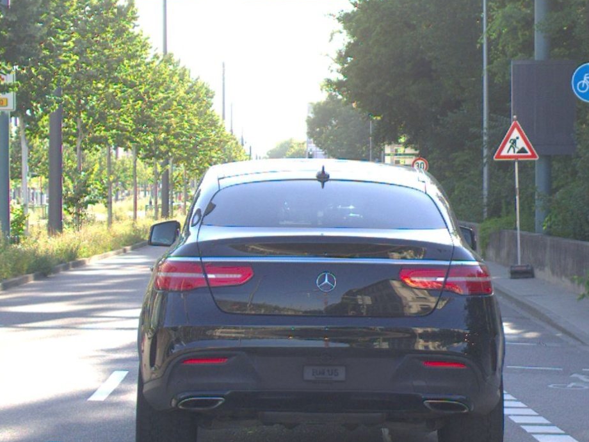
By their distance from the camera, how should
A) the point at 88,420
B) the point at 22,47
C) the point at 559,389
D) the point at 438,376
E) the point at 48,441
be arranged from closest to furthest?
the point at 438,376, the point at 48,441, the point at 88,420, the point at 559,389, the point at 22,47

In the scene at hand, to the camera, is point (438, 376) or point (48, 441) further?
point (48, 441)

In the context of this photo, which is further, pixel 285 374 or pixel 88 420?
pixel 88 420

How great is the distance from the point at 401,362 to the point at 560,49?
34538 millimetres

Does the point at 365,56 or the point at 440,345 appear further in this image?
the point at 365,56

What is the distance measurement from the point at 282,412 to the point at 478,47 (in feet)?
175

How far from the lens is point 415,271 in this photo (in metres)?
10.8

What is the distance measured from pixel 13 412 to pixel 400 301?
16.9 ft

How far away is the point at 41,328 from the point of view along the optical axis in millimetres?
25467

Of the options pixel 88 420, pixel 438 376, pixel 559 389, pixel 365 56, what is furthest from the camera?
pixel 365 56

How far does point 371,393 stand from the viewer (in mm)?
10673

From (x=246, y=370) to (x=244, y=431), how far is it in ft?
3.68

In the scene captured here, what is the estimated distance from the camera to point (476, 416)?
35.8ft

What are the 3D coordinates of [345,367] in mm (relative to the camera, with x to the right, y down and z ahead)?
(249, 713, 10754)

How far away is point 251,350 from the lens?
10704 mm

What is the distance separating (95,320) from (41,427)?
12722 mm

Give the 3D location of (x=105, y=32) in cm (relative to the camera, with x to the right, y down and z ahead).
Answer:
(-507, -503, 5898)

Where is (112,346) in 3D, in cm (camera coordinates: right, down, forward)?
(-183, 125, 2207)

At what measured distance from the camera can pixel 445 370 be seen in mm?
10748

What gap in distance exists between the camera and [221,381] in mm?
10799

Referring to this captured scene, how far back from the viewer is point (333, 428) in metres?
11.2

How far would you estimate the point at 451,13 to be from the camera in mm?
63352

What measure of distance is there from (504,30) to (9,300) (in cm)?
2316
